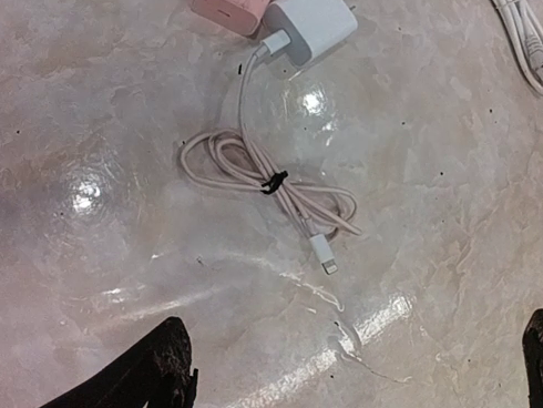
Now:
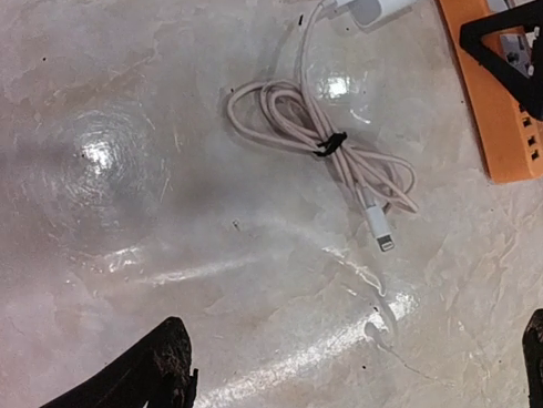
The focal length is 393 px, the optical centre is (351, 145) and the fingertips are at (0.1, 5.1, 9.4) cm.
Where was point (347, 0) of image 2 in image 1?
[280, 46]
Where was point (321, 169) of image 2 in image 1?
[270, 203]
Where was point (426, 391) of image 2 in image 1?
[396, 394]
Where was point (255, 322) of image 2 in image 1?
[227, 344]
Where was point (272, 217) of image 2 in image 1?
[231, 251]
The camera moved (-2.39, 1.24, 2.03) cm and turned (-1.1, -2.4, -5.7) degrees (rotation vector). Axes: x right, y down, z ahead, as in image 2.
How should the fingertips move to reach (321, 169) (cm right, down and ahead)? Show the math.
In image 1: (270, 203)
Lens distortion: small
Corrected for the turn = (270, 203) rotated by (1.1, 2.4, 5.7) degrees = (282, 187)
Shift in x = 282 - 321 = -39 px
Pixels from centre = 282 - 351 = -69 px
Depth = (focal length · move right - pixels from centre · move ahead) / shift = (393 · (-2.39) - (-69) · 2.03) / (-39) = (-939.27 - (-140.07)) / (-39) = -799.2 / (-39) = 20.5 cm
Right of the camera = (x - centre x) · depth / focal length = (321 - 351) · 20.5 / 393 = -1.6 cm
Down from the camera = (y - centre y) · depth / focal length = (169 - 145) · 20.5 / 393 = 1.3 cm
From the fingertips = (right, down, depth) - fingertips = (-1.6, 1.3, 20.5) - (0.1, 5.1, 9.4) = (-1.7, -3.8, 11.1) cm
Between the fingers? no
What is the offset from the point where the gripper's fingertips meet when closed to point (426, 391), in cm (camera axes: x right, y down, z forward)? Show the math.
In image 1: (396, 394)
Lens distortion: too large to triangulate
Depth by eye ≈ 21.3 cm
Right of the camera ≈ 4.8 cm
Down from the camera ≈ 15.7 cm
From the fingertips = (right, down, depth) - fingertips = (4.8, 15.7, 21.3) - (0.1, 5.1, 9.4) = (4.7, 10.6, 11.9) cm
Between the fingers? no
